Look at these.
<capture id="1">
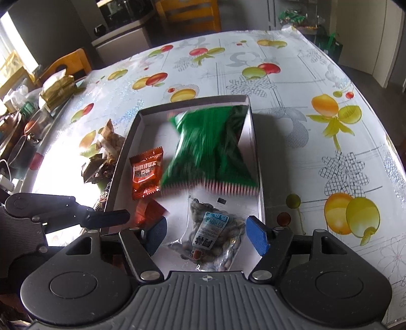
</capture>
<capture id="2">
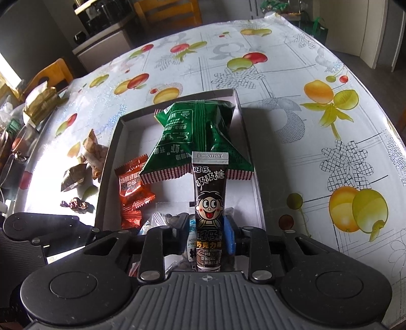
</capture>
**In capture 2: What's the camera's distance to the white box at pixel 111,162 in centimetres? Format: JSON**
{"answer_cm": 25.2}

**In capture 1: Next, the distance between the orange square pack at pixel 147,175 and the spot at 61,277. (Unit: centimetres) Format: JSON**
{"answer_cm": 21.1}

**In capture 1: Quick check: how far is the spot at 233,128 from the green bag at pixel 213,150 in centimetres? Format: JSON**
{"answer_cm": 3.2}

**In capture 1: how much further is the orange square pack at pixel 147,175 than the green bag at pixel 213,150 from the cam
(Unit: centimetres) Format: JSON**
{"answer_cm": 5.4}

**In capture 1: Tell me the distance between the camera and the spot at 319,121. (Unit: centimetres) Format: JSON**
{"answer_cm": 26.3}

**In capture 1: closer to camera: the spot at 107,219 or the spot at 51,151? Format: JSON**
{"answer": "spot at 107,219"}

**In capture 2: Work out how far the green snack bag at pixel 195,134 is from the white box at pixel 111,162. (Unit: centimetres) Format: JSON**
{"answer_cm": 15.0}

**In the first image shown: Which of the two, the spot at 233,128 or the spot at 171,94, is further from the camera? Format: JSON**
{"answer": "spot at 171,94"}

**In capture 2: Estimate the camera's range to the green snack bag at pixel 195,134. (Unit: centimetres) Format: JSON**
{"answer_cm": 17.7}

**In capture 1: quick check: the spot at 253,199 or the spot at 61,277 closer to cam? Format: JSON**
{"answer": "spot at 61,277"}

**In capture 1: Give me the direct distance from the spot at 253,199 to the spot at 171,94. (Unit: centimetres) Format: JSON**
{"answer_cm": 28.8}

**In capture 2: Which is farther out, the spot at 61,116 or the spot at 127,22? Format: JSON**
{"answer": "spot at 127,22"}

